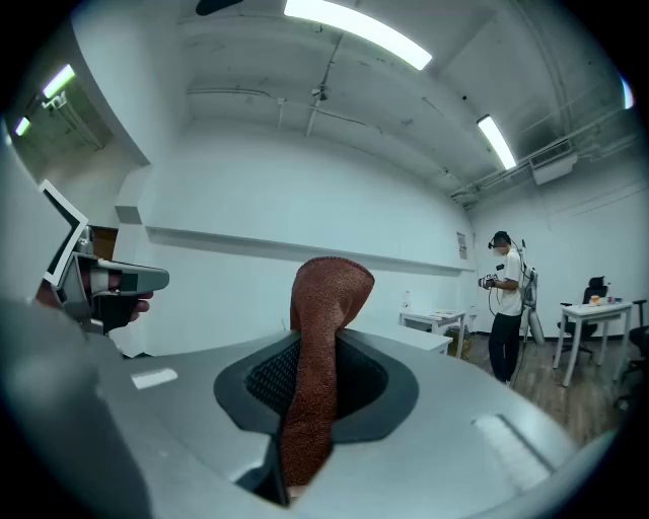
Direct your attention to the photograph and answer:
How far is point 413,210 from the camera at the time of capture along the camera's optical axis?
2100mm

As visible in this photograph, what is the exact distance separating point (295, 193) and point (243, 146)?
92.3cm

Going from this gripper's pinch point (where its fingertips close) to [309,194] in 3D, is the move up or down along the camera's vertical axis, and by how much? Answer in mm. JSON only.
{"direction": "up", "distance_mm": 748}

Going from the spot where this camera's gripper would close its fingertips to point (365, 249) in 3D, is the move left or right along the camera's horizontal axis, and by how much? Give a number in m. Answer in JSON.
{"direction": "right", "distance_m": 0.473}

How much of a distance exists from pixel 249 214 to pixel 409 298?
7.168ft

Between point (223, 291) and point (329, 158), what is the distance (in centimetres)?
197.8

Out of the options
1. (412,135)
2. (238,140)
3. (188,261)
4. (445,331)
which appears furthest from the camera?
(445,331)

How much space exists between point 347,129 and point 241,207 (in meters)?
1.700

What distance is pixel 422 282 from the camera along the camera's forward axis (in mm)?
2079

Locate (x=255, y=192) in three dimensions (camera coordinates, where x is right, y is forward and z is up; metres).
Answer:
(-0.722, 1.448, 0.673)

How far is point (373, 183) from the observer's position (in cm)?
194.6

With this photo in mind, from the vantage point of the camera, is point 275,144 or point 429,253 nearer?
point 275,144

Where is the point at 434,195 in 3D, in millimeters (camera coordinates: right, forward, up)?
(2068, 2405, 1158)

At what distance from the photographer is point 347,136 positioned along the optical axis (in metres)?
1.816

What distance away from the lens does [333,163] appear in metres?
1.803

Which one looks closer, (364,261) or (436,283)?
(364,261)

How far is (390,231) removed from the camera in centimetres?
187.1

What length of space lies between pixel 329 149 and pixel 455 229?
108.17 inches

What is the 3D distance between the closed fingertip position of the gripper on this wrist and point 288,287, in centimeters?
146.2

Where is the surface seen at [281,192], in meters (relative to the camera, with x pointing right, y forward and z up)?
(-0.459, 1.532, 0.689)

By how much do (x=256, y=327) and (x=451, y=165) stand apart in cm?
385.6

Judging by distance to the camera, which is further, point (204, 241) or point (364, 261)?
point (364, 261)

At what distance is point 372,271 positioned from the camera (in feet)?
6.076

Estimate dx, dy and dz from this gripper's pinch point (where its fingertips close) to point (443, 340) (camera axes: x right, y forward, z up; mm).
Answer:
(790, 676, -496)

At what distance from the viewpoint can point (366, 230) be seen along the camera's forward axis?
1.756 m

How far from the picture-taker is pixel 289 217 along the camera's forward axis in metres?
1.508

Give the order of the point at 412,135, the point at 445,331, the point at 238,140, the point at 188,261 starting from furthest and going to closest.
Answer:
the point at 445,331 > the point at 412,135 > the point at 238,140 > the point at 188,261
